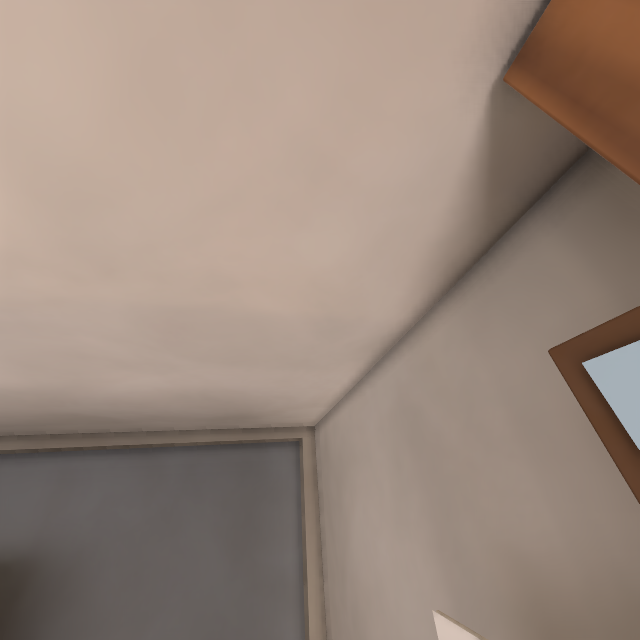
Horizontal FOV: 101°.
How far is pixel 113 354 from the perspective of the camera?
521 mm

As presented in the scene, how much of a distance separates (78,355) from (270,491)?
97.0 centimetres

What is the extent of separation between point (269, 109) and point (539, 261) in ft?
1.021

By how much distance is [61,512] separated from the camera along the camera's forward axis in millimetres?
970

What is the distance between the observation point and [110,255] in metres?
0.315

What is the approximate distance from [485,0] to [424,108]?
60 millimetres

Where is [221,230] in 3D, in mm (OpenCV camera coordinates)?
(-112, -102, 297)

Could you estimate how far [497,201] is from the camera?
0.292m

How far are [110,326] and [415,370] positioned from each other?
0.543 metres

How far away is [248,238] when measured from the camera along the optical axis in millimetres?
309

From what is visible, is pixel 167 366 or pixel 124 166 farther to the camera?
pixel 167 366

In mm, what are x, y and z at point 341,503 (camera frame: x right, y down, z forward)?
(69, 586, 837)

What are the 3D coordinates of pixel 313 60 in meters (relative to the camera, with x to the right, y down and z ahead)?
(-0.005, -0.183, 0.185)

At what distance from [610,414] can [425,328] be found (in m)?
0.358

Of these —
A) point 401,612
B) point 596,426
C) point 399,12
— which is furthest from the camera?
point 401,612

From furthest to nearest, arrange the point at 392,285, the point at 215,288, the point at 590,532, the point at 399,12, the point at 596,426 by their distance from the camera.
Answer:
the point at 392,285 > the point at 215,288 > the point at 590,532 > the point at 399,12 > the point at 596,426

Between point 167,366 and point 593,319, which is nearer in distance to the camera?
point 593,319

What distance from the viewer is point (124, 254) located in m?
0.316

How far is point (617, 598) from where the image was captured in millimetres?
213

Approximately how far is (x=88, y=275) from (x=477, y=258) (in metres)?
0.522

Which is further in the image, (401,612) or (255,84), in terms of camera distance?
(401,612)

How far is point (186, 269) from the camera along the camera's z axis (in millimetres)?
344

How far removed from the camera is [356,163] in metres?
0.246
